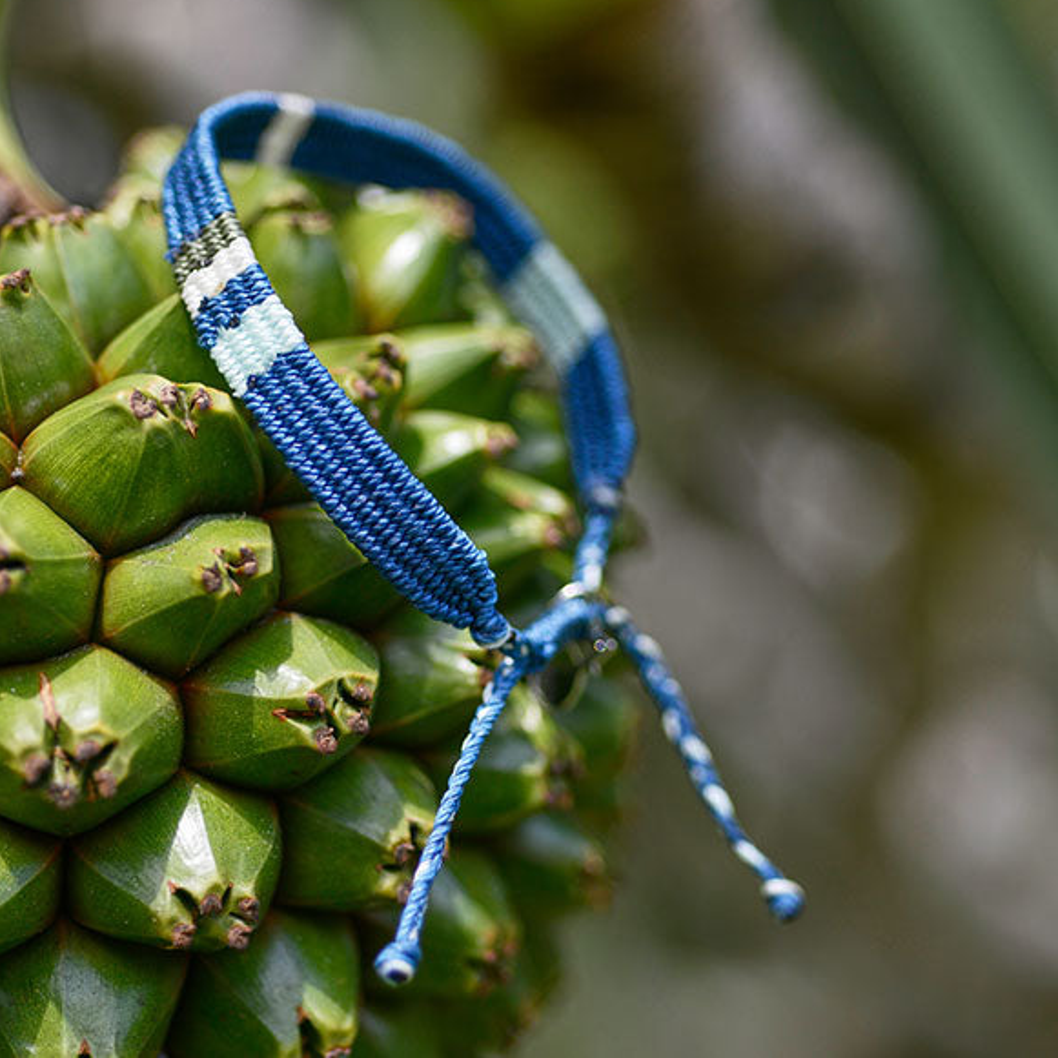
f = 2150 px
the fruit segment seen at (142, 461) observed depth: 256 millimetres
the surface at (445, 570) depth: 265 millimetres
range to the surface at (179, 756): 259 millimetres
